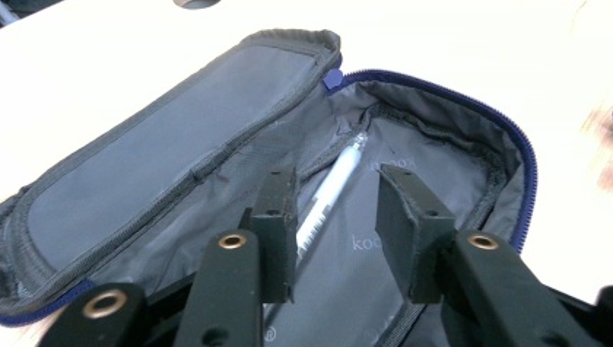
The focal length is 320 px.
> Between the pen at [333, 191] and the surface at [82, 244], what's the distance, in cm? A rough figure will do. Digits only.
12
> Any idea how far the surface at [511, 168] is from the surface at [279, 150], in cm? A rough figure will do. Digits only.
12
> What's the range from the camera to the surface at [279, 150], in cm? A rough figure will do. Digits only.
18
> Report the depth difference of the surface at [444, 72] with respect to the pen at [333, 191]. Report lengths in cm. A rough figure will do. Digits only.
6
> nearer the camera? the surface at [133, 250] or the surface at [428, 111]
surface at [133, 250]
